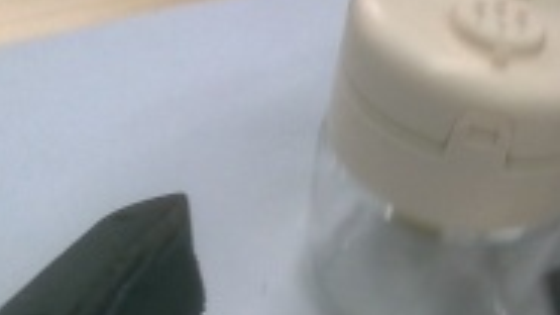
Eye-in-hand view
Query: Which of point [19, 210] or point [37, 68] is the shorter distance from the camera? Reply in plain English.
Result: That's point [19, 210].
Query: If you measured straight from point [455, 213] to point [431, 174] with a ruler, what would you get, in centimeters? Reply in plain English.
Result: About 1.4 cm, straight-line.
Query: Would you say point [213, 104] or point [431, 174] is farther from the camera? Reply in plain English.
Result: Probably point [213, 104].
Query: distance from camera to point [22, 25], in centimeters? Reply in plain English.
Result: It's roughly 39.8 cm from the lens.
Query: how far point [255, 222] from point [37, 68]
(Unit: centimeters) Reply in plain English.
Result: Looks like 13.8 cm.
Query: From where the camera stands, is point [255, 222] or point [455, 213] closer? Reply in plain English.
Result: Point [455, 213] is nearer the lens.
